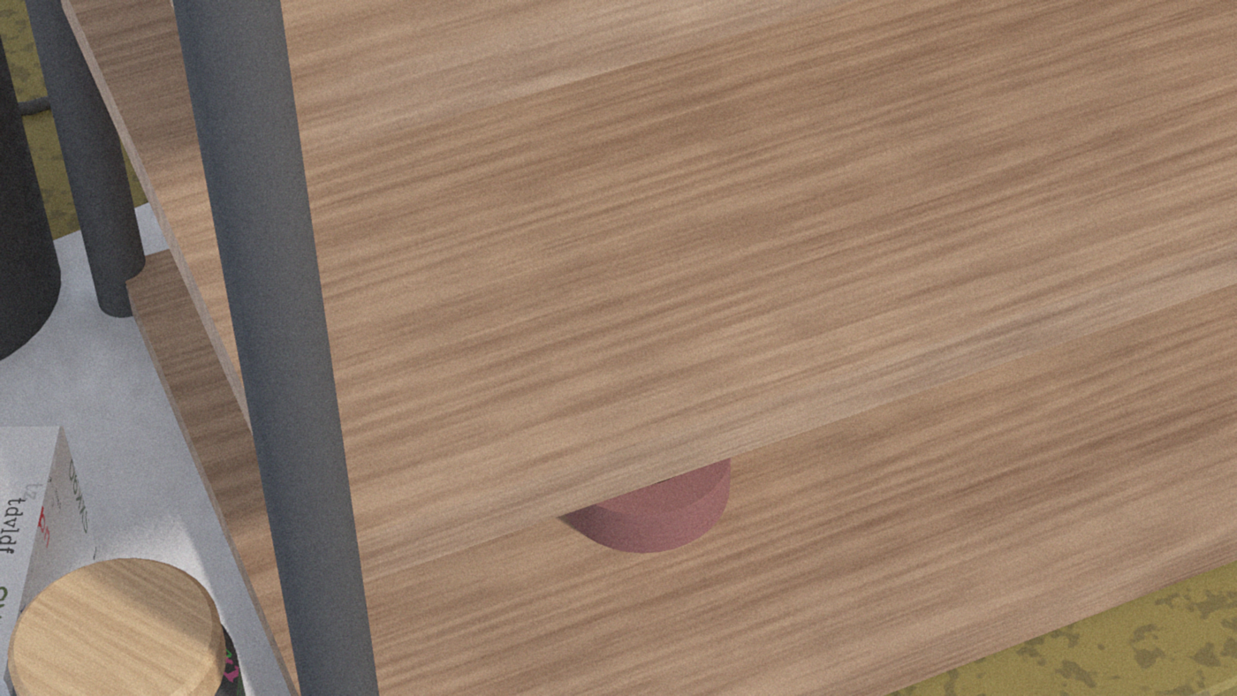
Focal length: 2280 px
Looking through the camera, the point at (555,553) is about 726 mm away.
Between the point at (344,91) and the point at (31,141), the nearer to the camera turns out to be the point at (344,91).
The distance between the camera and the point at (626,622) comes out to 706 mm.
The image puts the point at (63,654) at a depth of 597 mm.
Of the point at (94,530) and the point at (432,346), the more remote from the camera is the point at (94,530).
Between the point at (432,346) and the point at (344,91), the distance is 149 mm.
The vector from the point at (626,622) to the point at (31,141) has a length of 344 mm.
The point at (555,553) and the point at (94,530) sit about 157 mm from each other.
